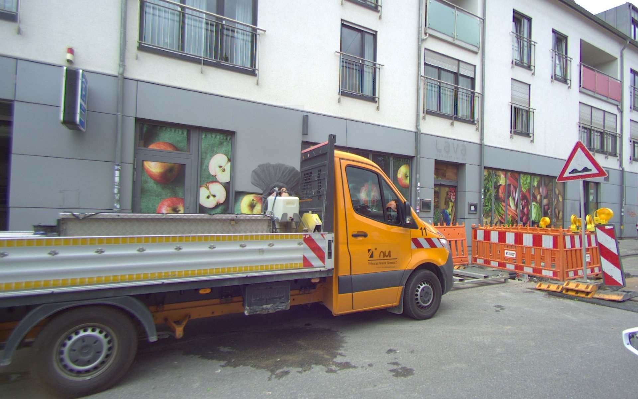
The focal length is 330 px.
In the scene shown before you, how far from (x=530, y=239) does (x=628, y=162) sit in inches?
682

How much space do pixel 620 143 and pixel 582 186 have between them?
3.59 m

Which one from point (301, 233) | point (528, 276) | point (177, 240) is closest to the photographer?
point (177, 240)

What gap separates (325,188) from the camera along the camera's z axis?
12.8ft

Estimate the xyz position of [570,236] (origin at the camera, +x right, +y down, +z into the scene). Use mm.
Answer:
(5394, 722, 7084)

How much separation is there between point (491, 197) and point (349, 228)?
1098 centimetres

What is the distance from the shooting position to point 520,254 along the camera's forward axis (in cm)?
949

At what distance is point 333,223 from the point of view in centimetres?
396

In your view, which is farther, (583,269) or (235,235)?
(583,269)

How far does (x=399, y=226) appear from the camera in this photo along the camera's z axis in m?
4.46

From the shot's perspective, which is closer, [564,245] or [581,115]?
[564,245]

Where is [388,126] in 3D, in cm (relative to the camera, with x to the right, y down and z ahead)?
(211, -227, 1031)

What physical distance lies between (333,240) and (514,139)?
12.8 meters

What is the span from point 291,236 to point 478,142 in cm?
1106

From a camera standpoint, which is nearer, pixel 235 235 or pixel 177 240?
pixel 177 240

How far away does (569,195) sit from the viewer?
15.3m

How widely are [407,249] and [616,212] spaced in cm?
1968

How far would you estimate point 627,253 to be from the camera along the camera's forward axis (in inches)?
464

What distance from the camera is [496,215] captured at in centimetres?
1314

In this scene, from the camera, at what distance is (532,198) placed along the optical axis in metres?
14.3

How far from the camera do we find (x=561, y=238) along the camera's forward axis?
6.89 metres

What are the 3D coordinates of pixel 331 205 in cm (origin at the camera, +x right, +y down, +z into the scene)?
(13, 4, 395)

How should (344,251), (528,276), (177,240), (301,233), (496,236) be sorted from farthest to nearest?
(528,276), (496,236), (344,251), (301,233), (177,240)
